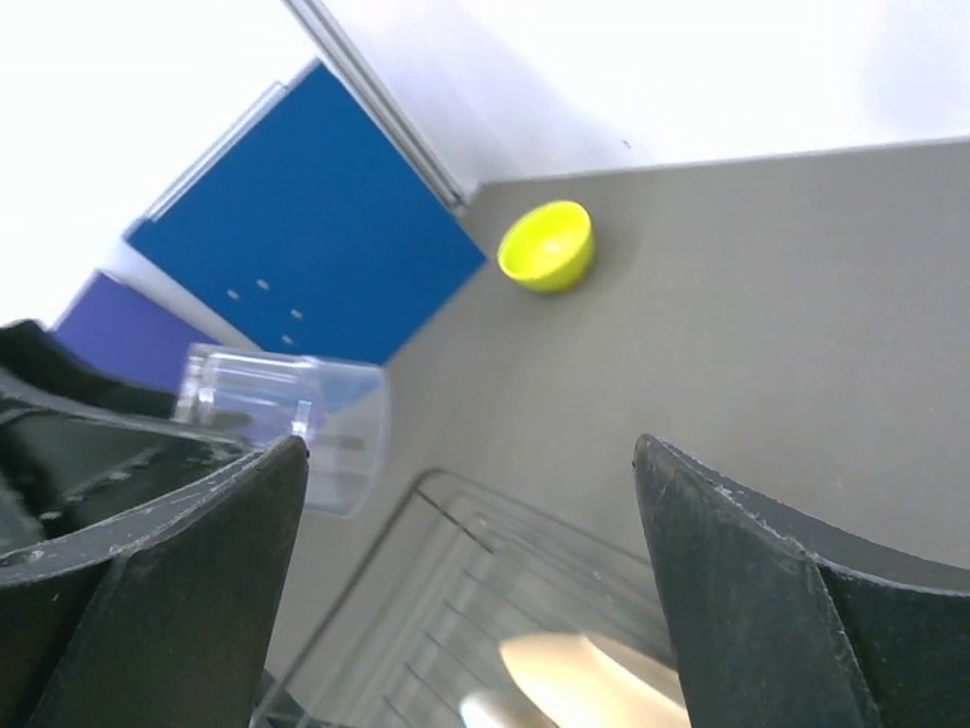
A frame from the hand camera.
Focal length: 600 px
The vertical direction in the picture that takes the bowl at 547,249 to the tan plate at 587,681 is down.
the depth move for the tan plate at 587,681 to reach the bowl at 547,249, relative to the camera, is farther
